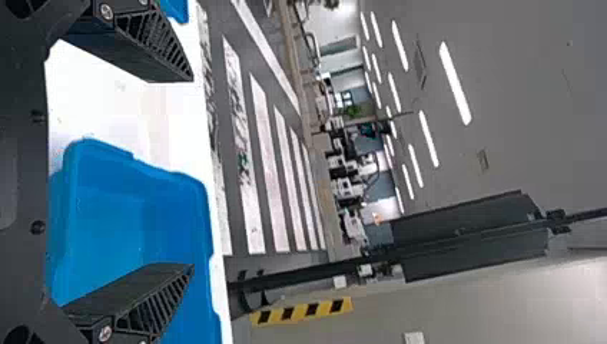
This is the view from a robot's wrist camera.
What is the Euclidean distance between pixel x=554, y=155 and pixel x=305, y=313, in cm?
250.4 cm

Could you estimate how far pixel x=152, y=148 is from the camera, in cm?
51.7 cm

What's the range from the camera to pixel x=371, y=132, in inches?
319.1 in

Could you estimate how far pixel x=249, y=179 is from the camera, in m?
3.081 m

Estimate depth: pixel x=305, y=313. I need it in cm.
230.1 cm

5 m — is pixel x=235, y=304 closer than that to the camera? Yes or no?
Yes

